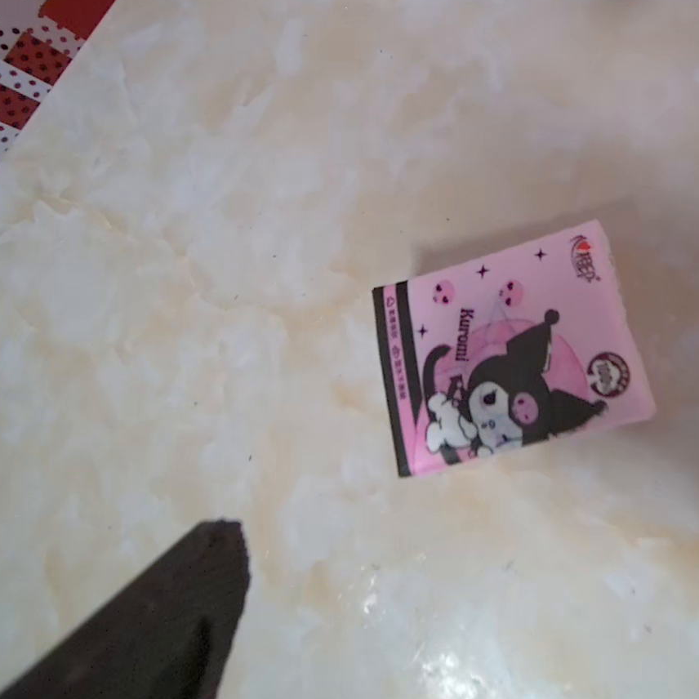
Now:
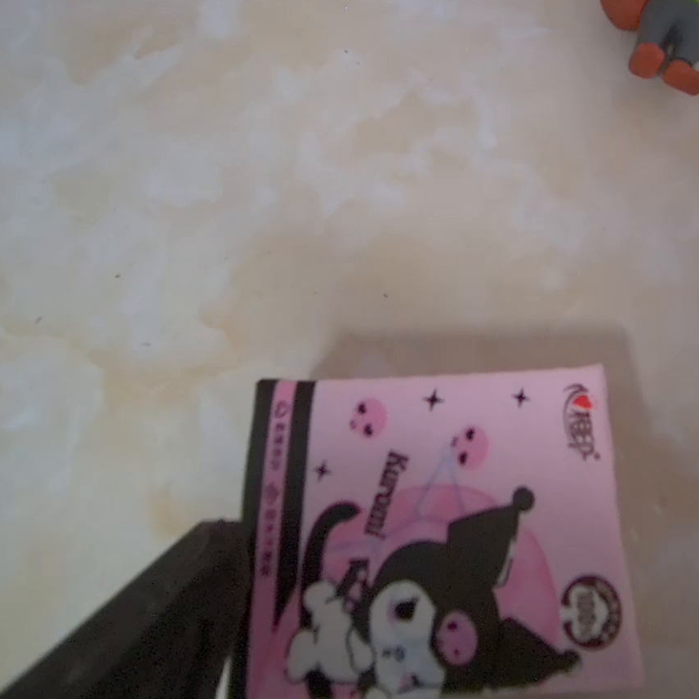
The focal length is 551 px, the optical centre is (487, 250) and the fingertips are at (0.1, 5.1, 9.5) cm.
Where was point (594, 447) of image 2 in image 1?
[595, 273]
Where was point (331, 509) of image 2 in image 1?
[433, 351]
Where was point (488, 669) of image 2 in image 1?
[548, 422]
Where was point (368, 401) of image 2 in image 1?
[442, 282]
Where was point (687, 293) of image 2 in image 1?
[670, 153]
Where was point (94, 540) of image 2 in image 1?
[305, 418]
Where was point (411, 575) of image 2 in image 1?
[489, 377]
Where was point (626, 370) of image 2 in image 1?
[633, 225]
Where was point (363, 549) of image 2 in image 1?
[457, 370]
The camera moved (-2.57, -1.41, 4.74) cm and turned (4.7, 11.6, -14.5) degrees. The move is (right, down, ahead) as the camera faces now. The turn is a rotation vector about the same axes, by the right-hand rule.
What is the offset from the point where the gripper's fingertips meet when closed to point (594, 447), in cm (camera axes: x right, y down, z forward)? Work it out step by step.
Same point in image 1: (595, 273)
Lens distortion: small
Corrected for the turn = (595, 273) rotated by (-4.7, -11.6, 14.5) degrees = (469, 330)
Shift in x = 469 − 594 = -125 px
Pixels from centre = 469 − 487 = -18 px
Depth = (focal length × move right − pixels from centre × move ahead) ÷ shift = (551 × (-2.57) − (-18) × 4.74) ÷ (-125) = (-1416.07 − (-85.32)) ÷ (-125) = -1330.75 ÷ (-125) = 10.6 cm
Right of the camera ≈ 2.1 cm
Down from the camera ≈ 3.5 cm
Offset = (right, down, depth) − fingertips = (2.1, 3.5, 10.6) − (0.1, 5.1, 9.5) = (2.0, -1.6, 1.1) cm
Between the fingers? no
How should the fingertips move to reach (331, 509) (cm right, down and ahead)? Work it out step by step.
Same point in image 1: (433, 351)
Lens distortion: small
Corrected for the turn = (433, 351) rotated by (-4.7, -11.6, 14.5) degrees = (284, 371)
Shift in y = 371 − 509 = -138 px
Pixels from centre = 371 − 250 = 121 px
Depth = (focal length × move down − pixels from centre × move ahead) ÷ shift = (551 × (-1.41) − 121 × 4.74) ÷ (-138) = (-776.91 − 573.54) ÷ (-138) = -1350.45 ÷ (-138) = 9.8 cm
Right of the camera ≈ -2.8 cm
Down from the camera ≈ 4.3 cm
Offset = (right, down, depth) − fingertips = (-2.8, 4.3, 9.8) − (0.1, 5.1, 9.5) = (-2.9, -0.8, 0.3) cm
Between the fingers? maybe
